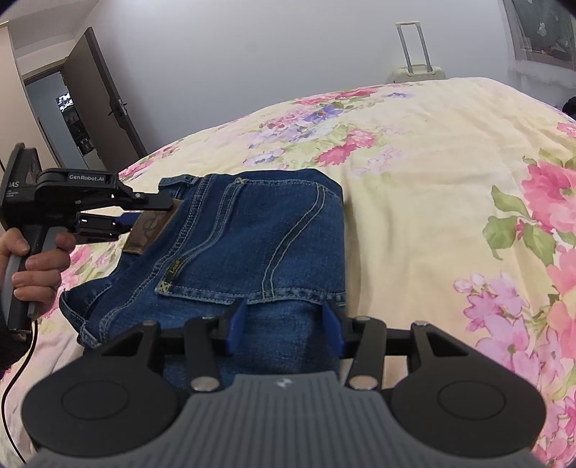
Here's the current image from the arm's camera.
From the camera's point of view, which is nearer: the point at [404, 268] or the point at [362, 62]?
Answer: the point at [404, 268]
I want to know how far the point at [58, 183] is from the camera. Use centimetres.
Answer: 16.2 centimetres
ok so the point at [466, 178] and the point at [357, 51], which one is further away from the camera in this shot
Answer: the point at [357, 51]
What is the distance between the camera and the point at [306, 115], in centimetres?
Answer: 64.4 centimetres
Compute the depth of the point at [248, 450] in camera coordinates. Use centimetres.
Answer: 3.7 centimetres
